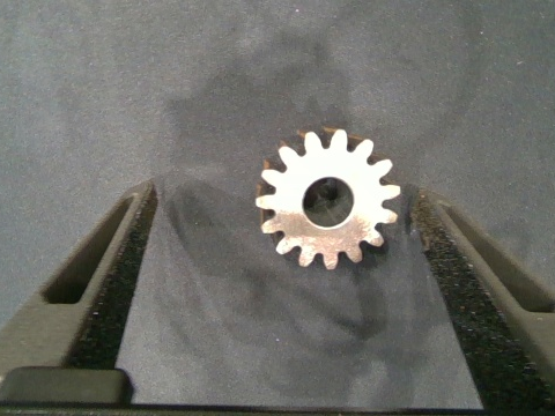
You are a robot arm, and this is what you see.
(1) What's the range from the camera to point [113, 130]?
Solution: about 5.0 in
(2) Is point [550, 321] located more distant from the camera compared to point [182, 80]?
Solution: no
(3) What depth does the camera see point [46, 183] at?
Solution: about 5.1 in
(4) In this photo, does point [39, 250] lie less than 2.4 in from the point the shot was taken from?
Solution: no
(5) If you measured straight from point [318, 299] to point [550, 321] with a ruler, what would you get?
Solution: about 3.2 in
(6) distance camera point [318, 299]
Solution: about 5.8 in
(7) Compute the norm of the vector from point [182, 80] to point [46, 183].
Solution: about 2.4 in
(8) Check: point [495, 38] nearer than 2 in to camera?
Solution: no
